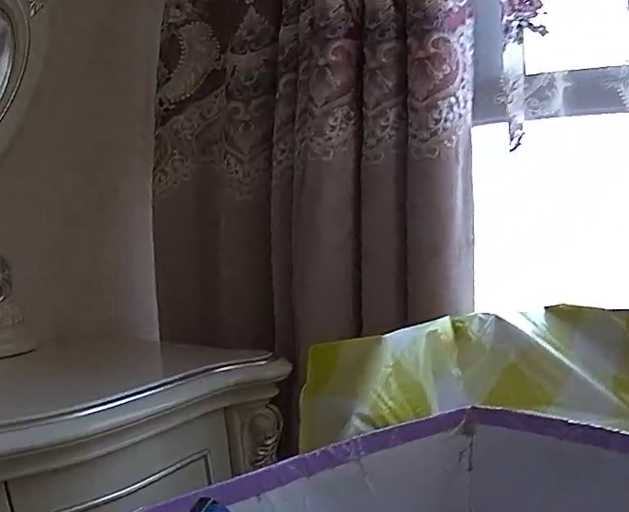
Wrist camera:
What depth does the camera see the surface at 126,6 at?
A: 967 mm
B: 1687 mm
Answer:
A
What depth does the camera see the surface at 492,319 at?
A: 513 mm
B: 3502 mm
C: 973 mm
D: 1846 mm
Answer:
A
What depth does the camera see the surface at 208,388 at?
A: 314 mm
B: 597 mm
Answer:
B
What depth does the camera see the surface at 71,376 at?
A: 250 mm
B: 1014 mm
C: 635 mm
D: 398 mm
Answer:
C
